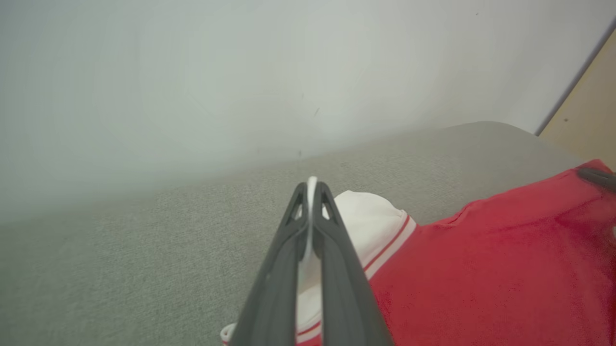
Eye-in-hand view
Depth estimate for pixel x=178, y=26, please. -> 28.5 centimeters, roughly.
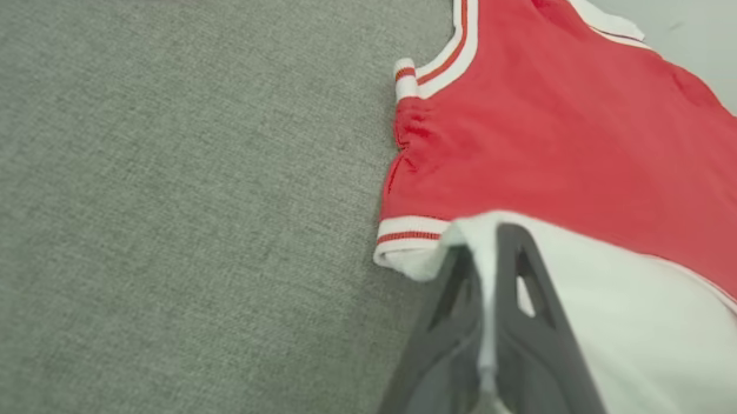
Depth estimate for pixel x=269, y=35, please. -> 23.7 centimeters, roughly.
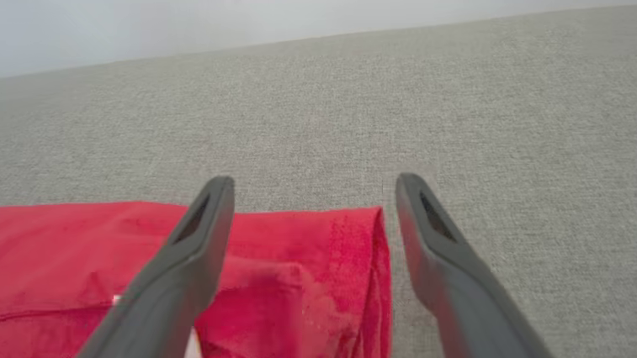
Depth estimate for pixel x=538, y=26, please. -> 31.1 centimeters, roughly.
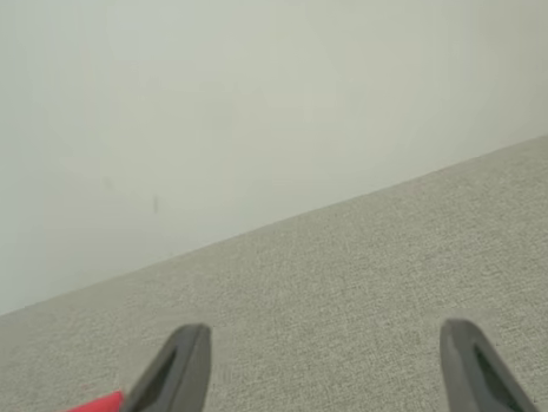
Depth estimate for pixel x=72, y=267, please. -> 64.5 centimeters, roughly.
